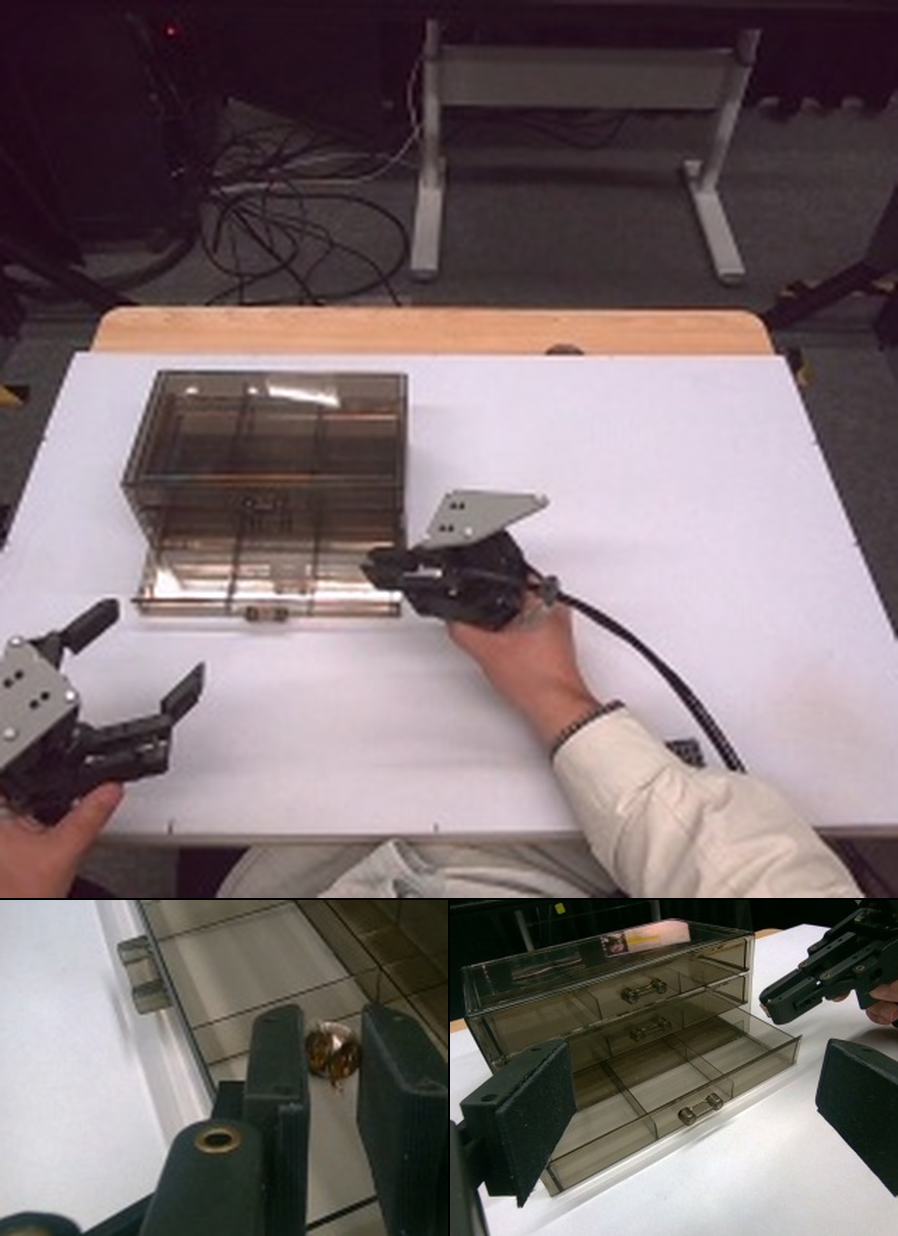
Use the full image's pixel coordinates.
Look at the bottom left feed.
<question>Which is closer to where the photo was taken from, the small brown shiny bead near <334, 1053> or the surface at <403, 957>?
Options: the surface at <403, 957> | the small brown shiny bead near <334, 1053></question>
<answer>the small brown shiny bead near <334, 1053></answer>
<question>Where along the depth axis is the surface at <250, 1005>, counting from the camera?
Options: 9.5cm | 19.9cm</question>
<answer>19.9cm</answer>
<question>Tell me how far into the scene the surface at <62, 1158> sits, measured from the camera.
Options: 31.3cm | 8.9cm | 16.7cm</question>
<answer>16.7cm</answer>
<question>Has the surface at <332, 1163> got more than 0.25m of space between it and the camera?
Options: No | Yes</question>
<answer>No</answer>
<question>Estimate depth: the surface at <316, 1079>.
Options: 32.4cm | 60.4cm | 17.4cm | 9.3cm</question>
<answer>17.4cm</answer>
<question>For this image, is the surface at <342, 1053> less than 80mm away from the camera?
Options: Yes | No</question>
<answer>No</answer>
